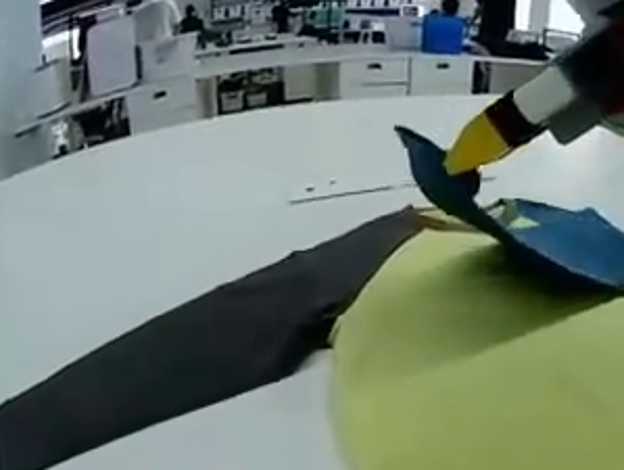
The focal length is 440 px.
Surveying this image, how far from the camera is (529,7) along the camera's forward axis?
216.27 inches

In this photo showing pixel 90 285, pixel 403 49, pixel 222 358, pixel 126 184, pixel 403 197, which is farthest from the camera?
pixel 403 49

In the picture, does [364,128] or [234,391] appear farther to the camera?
[364,128]

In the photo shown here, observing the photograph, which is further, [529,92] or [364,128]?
[364,128]

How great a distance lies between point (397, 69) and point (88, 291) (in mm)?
2248

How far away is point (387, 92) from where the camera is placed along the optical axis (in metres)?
2.39

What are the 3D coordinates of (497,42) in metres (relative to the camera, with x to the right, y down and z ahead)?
(1.114, -1.326, 2.567)

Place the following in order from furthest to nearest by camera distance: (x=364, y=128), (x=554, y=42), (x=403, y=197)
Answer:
(x=554, y=42) → (x=364, y=128) → (x=403, y=197)

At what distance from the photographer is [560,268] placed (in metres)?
0.33

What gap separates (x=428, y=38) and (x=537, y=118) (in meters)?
2.63

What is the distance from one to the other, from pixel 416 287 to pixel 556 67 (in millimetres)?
216

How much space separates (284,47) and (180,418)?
494.7cm

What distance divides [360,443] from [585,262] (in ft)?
0.92

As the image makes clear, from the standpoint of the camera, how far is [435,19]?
2.43 m

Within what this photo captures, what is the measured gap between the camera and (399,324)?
31.3 centimetres

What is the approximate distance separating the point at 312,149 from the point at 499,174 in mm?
308

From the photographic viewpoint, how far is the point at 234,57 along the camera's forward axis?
2.88 m

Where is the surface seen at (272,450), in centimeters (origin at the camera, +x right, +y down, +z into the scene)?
(-3.0, 12.1, 23.6)

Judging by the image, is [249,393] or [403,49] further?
[403,49]

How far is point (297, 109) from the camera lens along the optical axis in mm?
1031

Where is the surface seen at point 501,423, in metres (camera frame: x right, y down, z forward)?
(0.107, 0.110, 0.224)

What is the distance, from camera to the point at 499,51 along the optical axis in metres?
2.56

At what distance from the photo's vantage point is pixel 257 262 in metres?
0.42
